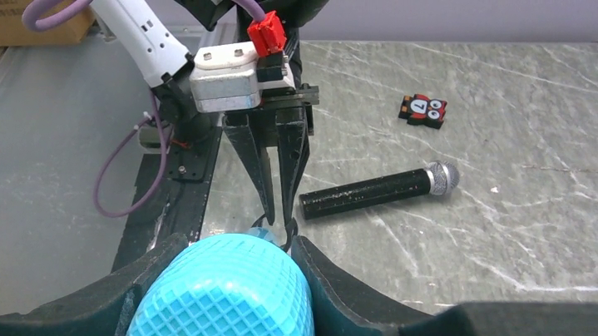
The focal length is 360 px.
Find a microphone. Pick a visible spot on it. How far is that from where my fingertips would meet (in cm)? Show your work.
Where the fingertips would meet: at (237, 243), depth ≈ 14.9 cm
Microphone: at (435, 179), depth ≈ 50.8 cm
Forward = object depth - fingertip depth = 50.8 - 14.9 = 35.9 cm
Right of the fingertips ≈ 26.5 cm
Down from the fingertips ≈ -4.5 cm
Total distance = √(forward² + right² + down²) = √(35.9² + 26.5² + (-4.5)²) = 44.8 cm
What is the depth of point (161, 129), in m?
0.580
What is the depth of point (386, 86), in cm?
65.4
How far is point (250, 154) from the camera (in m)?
0.300
